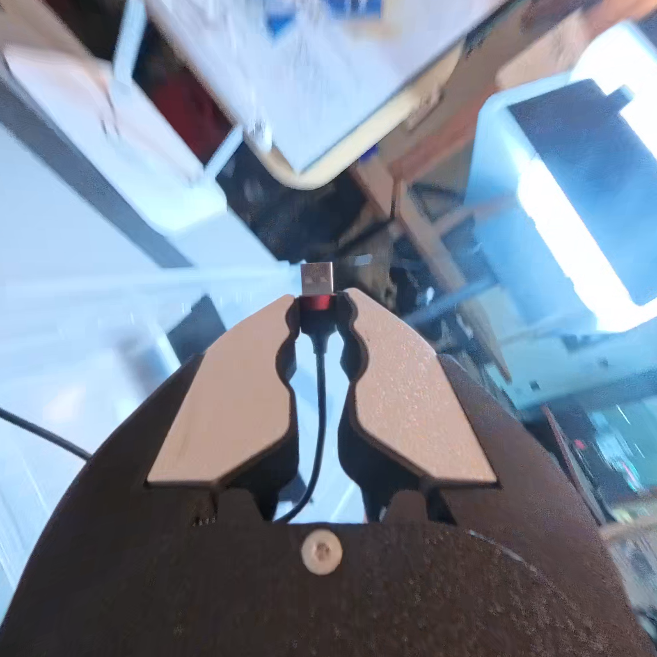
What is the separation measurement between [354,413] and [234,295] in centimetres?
26.6

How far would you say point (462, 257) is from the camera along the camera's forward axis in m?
2.349

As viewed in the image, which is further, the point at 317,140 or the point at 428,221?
the point at 428,221

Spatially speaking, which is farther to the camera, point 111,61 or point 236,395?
point 111,61

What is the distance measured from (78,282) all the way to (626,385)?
6.695 m

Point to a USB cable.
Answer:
(319,394)

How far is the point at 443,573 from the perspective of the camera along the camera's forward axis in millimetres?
48

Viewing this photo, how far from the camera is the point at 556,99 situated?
242mm

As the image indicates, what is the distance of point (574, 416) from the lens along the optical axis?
319.2 cm

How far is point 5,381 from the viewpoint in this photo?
212 millimetres

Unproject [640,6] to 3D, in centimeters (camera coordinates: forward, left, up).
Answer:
(169.6, -161.6, 167.3)

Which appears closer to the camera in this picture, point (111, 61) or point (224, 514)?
point (224, 514)

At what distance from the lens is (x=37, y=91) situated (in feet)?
1.050

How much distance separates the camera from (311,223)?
2.084 m

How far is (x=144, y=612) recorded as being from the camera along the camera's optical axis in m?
0.044

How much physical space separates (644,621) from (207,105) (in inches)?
253.60

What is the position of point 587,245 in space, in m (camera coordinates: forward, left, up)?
(0.231, -0.179, 0.058)

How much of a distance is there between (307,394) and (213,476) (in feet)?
1.164
